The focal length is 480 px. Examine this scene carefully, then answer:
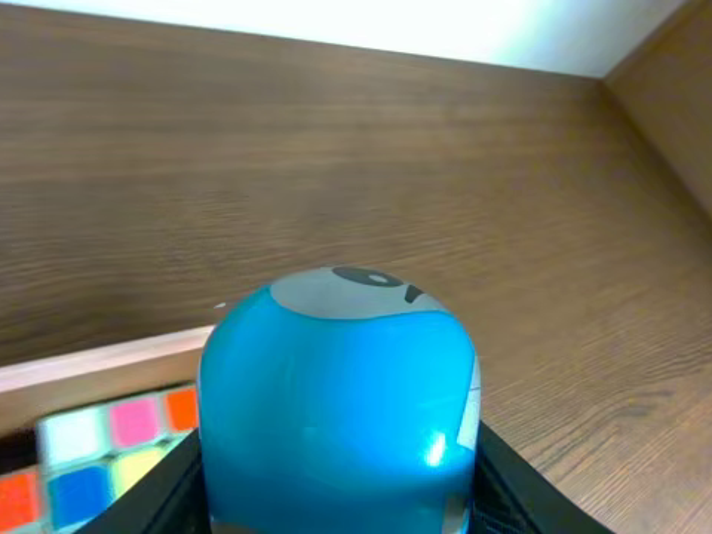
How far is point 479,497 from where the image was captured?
75mm

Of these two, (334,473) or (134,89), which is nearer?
(334,473)

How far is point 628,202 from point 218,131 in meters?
0.500

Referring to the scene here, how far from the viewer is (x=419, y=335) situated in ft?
0.258

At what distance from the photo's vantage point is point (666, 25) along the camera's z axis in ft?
2.320

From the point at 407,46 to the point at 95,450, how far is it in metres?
0.486

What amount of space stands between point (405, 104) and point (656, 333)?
333 mm

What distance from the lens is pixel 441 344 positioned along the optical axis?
3.14 inches

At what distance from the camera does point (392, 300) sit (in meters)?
0.085

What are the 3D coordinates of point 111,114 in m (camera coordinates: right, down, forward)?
(-0.158, -0.098, 0.306)

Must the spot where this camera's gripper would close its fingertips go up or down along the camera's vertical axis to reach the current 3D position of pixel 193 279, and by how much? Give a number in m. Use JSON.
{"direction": "up", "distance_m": 0.027}

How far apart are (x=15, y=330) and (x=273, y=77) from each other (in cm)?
27.6

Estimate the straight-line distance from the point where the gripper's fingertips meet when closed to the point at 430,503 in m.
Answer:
0.027

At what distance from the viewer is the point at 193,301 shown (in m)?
0.268

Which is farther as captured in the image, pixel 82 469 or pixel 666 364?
pixel 666 364

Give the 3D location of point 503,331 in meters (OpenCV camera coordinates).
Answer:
(0.114, 0.050, 0.374)

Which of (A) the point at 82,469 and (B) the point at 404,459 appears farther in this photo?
(A) the point at 82,469

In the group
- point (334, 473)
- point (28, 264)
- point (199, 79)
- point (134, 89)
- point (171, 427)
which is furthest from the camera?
point (199, 79)

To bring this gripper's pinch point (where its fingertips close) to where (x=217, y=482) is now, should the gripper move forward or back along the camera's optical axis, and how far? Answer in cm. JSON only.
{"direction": "back", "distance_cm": 2.2}

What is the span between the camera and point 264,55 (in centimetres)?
41.0

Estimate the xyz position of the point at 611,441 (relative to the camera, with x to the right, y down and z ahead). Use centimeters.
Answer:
(19.5, 13.3, 36.9)

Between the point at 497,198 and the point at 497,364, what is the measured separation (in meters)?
0.179

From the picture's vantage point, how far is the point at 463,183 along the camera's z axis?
45.0cm

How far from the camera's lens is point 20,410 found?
14.7cm

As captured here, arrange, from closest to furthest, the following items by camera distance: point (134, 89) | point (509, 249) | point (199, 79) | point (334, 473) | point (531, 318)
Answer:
point (334, 473) → point (134, 89) → point (199, 79) → point (531, 318) → point (509, 249)

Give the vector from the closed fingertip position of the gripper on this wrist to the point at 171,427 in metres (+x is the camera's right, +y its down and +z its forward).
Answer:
(-0.066, 0.026, 0.082)

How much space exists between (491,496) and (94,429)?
0.486 feet
